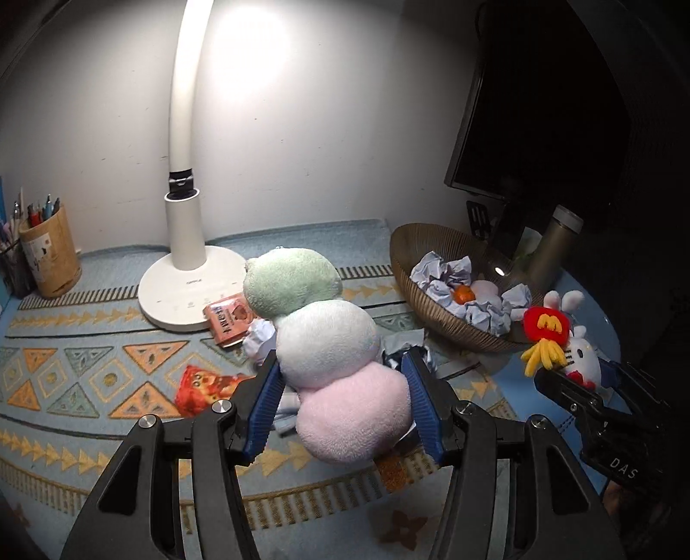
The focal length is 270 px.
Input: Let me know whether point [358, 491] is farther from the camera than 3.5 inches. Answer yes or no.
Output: yes
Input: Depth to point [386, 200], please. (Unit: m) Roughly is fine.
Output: Close to 0.45 metres.
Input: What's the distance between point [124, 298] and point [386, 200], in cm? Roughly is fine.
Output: It's about 44 centimetres.
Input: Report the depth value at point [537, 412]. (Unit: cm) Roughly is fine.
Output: 24 centimetres from the camera.
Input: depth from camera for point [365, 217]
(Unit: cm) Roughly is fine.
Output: Point [365, 217] sits about 46 centimetres away.
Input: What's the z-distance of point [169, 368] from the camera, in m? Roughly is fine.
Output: It's about 0.22 metres away.
